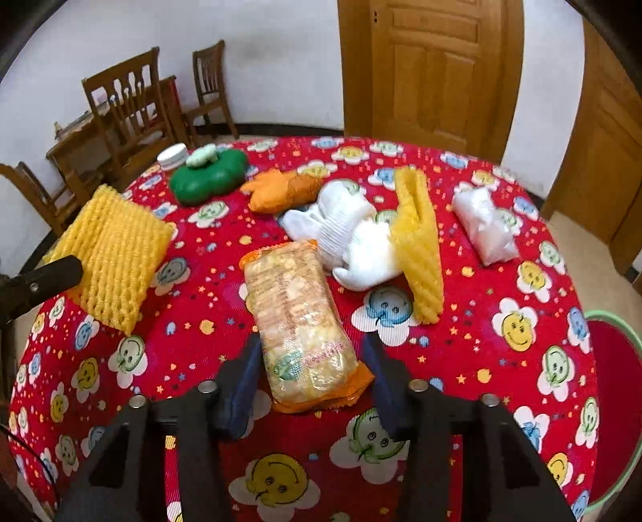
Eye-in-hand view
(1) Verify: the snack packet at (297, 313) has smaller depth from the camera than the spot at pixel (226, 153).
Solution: yes
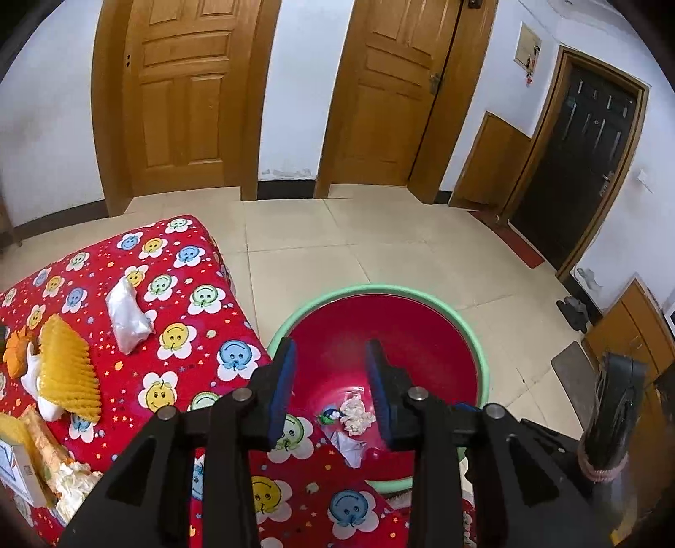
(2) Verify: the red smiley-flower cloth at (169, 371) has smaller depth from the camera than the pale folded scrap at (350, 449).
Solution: yes
